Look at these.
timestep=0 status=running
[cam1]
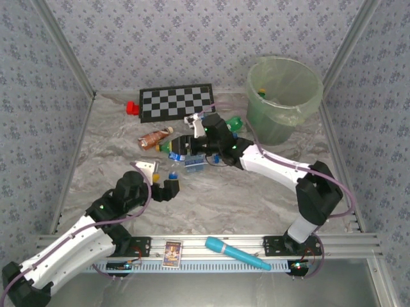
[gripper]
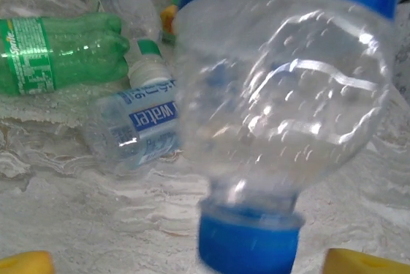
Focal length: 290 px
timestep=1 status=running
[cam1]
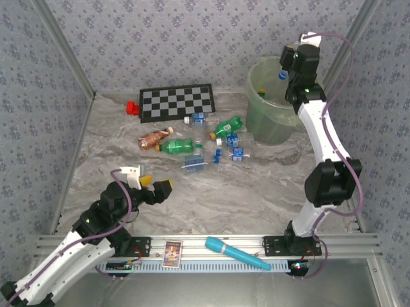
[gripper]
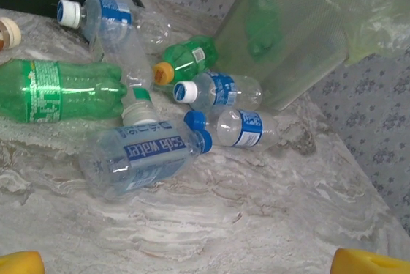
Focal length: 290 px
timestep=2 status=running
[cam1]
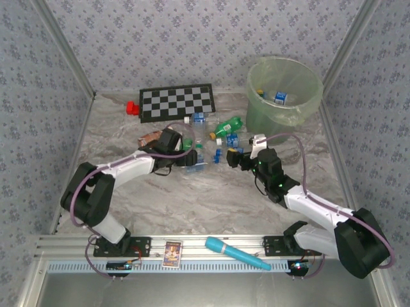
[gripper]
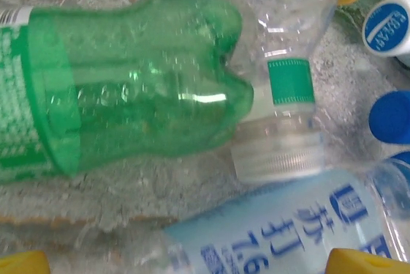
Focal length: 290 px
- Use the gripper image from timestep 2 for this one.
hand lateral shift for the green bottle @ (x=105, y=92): Left 2.5 cm
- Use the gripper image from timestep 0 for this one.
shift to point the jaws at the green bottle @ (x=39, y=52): Left 11.4 cm / up 5.1 cm
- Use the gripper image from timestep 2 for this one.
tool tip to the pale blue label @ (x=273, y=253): 3.0 cm
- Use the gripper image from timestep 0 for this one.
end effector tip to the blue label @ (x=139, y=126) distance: 14.6 cm
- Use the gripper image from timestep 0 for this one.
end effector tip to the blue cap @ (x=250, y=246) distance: 2.6 cm
